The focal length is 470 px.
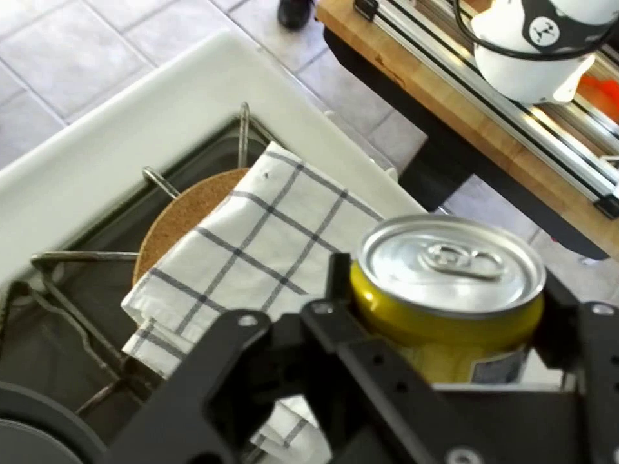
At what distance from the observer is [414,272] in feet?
0.45

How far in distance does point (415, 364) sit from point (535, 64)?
0.62 m

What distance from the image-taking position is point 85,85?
1442 mm

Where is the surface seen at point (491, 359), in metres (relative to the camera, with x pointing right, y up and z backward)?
(0.049, -0.035, -0.125)

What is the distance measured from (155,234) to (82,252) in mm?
52

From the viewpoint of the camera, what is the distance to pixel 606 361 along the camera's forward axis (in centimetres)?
9.1

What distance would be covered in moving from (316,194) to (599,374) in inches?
10.85

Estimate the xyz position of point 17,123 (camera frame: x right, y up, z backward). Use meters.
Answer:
(-0.804, 0.301, -1.374)

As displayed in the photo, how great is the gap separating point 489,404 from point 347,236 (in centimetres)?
26.0

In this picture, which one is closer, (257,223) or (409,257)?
(409,257)

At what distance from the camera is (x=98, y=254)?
34.8cm

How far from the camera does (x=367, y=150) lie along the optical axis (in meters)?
1.51

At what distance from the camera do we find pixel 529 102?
68.2cm

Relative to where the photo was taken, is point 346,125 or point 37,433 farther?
point 346,125

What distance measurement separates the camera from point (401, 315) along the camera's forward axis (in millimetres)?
126

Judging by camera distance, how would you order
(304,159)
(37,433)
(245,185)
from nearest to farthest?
(37,433) < (245,185) < (304,159)

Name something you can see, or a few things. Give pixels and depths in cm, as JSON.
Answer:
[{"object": "can", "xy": [451, 284], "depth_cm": 13.1}]

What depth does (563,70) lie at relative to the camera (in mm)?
614
